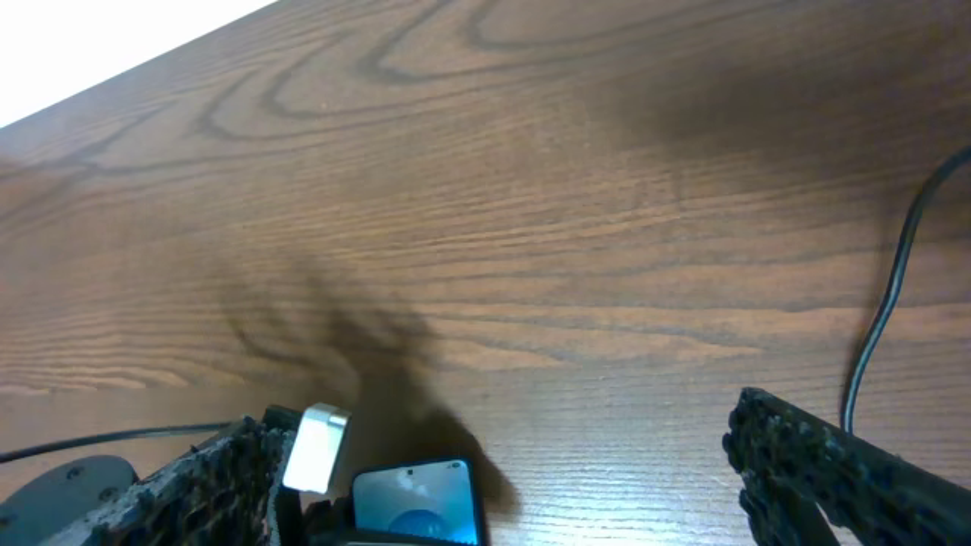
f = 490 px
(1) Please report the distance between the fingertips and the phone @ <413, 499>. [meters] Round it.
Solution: About 0.22 meters
